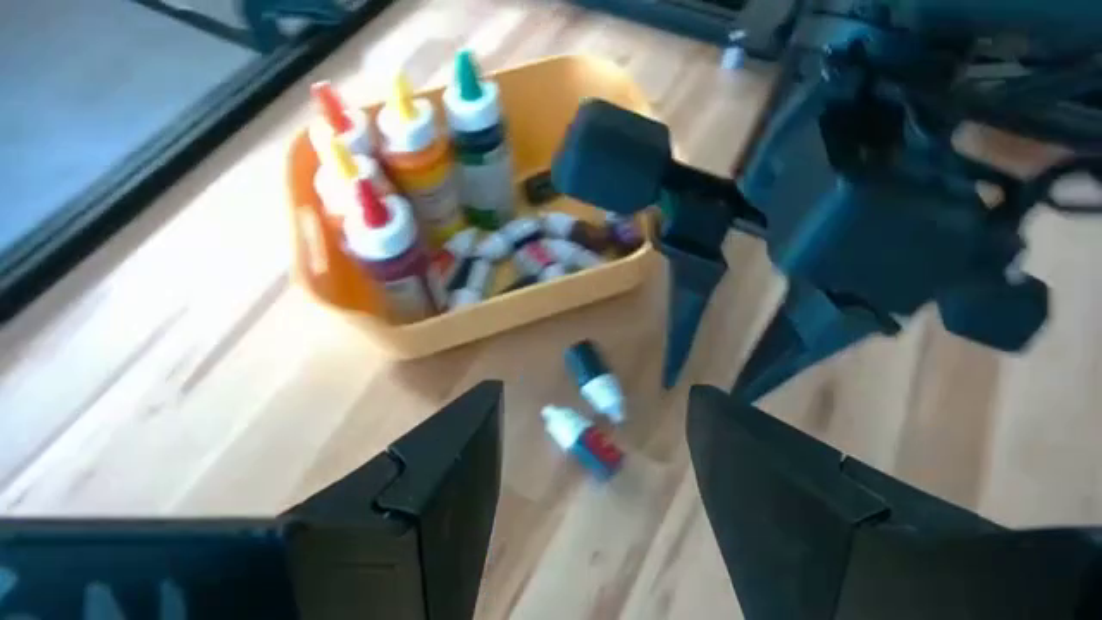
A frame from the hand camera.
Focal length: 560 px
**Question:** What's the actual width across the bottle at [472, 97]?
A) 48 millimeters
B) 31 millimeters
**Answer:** B

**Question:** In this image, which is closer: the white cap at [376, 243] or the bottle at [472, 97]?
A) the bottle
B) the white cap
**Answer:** B

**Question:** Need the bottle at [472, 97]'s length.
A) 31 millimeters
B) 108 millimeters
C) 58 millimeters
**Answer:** B

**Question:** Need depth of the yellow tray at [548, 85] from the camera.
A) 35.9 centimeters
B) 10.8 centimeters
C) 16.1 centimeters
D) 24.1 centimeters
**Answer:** A

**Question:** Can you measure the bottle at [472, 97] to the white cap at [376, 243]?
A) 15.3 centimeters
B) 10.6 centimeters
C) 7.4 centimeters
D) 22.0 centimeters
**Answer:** B

